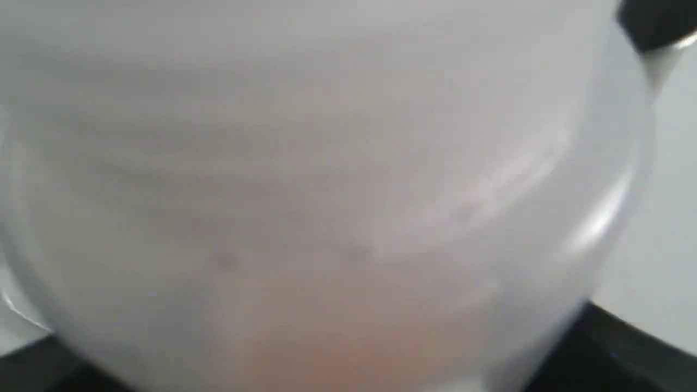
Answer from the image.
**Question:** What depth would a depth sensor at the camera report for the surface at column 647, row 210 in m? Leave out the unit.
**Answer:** 0.260

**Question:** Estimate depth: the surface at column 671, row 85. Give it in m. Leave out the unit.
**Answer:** 0.319

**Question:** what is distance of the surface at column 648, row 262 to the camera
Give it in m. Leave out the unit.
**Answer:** 0.242

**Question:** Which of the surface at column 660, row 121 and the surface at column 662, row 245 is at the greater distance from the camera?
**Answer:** surface at column 660, row 121

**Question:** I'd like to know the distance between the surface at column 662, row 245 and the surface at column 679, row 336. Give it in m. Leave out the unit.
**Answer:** 0.049

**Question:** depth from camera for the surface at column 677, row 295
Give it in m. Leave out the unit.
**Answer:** 0.230

